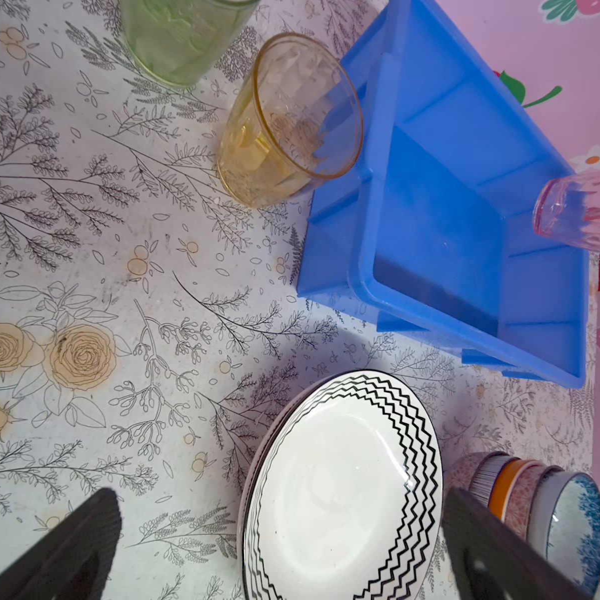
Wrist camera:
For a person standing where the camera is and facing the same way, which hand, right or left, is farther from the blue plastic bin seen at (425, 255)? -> left
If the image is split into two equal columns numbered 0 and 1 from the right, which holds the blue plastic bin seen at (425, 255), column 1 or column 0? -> column 0
